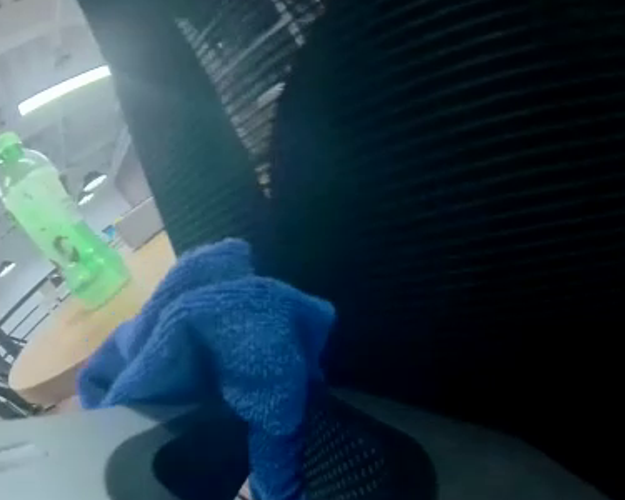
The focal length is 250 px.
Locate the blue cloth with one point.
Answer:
(215, 345)

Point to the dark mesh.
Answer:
(494,135)

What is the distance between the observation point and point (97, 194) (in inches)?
206.43

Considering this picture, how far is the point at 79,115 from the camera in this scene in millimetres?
2625

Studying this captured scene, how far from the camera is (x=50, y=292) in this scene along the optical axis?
6.576 feet

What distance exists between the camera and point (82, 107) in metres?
2.54

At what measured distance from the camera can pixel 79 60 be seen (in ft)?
5.93

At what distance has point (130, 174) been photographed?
5251 mm
